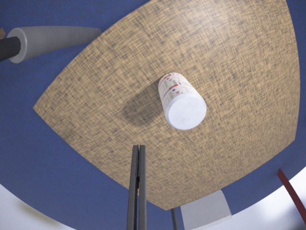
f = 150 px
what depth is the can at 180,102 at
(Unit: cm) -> 20.6 cm.
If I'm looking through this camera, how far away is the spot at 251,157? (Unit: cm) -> 49.2 cm.
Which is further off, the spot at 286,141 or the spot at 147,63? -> The spot at 286,141.
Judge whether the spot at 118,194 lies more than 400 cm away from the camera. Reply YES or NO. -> NO.
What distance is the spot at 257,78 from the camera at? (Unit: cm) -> 31.8 cm.
